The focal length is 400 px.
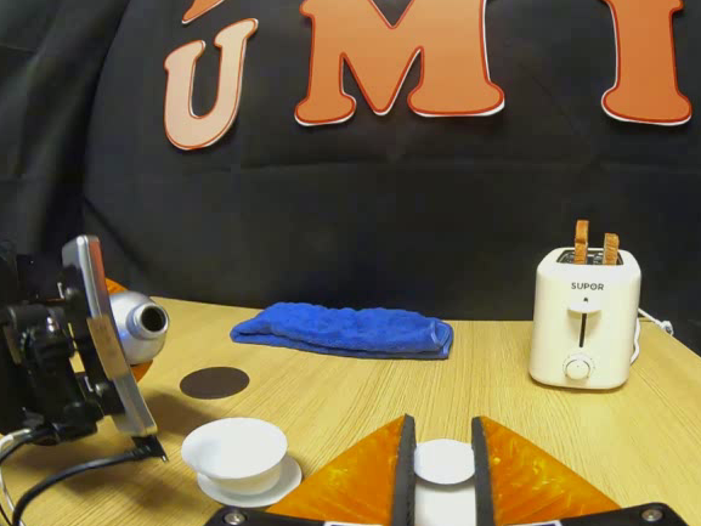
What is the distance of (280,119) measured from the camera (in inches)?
27.91

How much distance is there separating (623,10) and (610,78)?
145 millimetres

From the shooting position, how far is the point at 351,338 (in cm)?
58.8

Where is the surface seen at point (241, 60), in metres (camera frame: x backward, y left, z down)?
(-0.728, 0.269, -0.494)

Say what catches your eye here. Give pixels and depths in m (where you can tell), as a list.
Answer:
- folded blue cloth (344,331): 0.623 m
- bottle (141,321)
- dark round coaster (214,383): 0.498 m
- white teacup lid (445,467): 0.112 m
- cream toaster (583,321): 0.345 m

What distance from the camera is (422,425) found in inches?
14.53

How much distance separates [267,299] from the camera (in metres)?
0.834

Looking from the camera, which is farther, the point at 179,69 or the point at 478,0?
the point at 179,69

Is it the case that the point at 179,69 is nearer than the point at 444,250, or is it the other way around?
the point at 444,250

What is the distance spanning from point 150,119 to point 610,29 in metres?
1.066

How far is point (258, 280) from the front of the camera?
829 millimetres

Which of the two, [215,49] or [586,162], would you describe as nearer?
[586,162]

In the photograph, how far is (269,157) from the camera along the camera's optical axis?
738mm

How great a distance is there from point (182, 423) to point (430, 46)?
70.8 cm

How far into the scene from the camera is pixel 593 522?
58 millimetres

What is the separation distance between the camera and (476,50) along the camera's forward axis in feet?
1.659

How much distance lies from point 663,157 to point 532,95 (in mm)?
229

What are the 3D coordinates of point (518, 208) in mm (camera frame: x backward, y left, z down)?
(-560, -260, -98)
